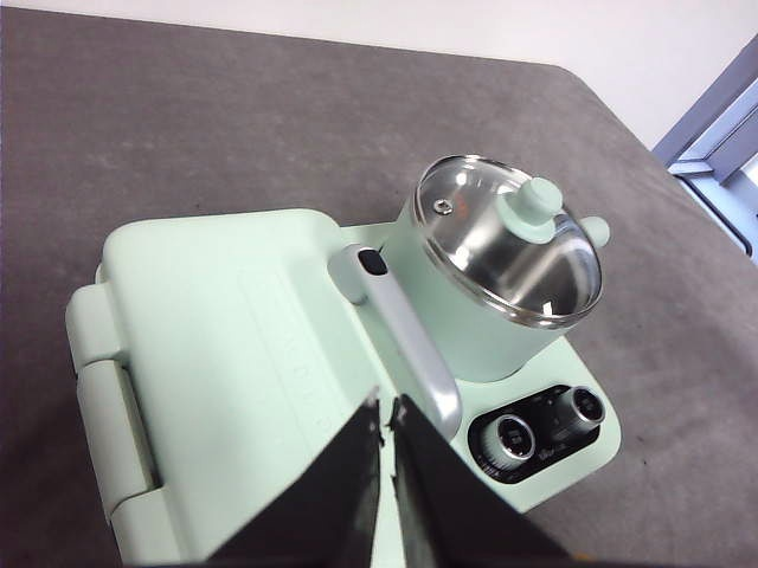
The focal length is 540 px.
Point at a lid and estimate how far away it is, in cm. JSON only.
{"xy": [501, 233], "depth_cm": 37.0}
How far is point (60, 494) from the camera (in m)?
0.313
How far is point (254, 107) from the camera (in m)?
0.601
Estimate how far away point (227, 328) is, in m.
0.322
